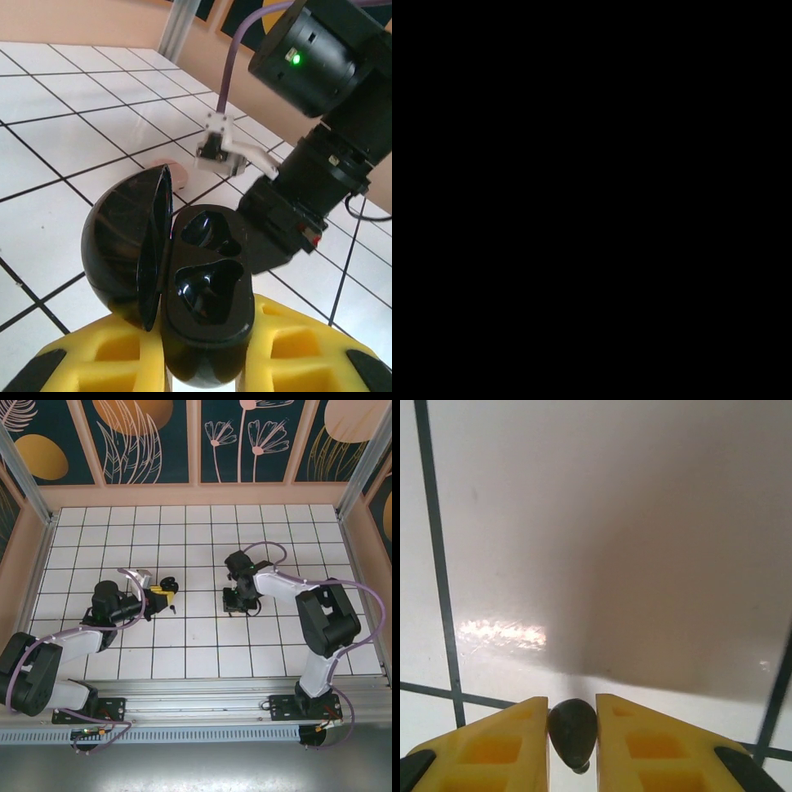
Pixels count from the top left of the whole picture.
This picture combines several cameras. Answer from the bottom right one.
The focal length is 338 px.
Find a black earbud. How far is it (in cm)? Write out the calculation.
Location: (574, 731)
Opposite edges: (573, 699), (573, 770)
Size in pixels = 770 − 699 = 71 px
Real size ≈ 1.8 cm
Distance = focal length × real size ÷ size in pixels = 338 × 1.8 ÷ 71 = 8.6 cm
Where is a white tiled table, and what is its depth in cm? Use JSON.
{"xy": [633, 510], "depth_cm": 8.3}
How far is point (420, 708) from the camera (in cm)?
12.8
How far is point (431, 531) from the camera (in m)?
0.099
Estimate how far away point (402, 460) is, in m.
0.093
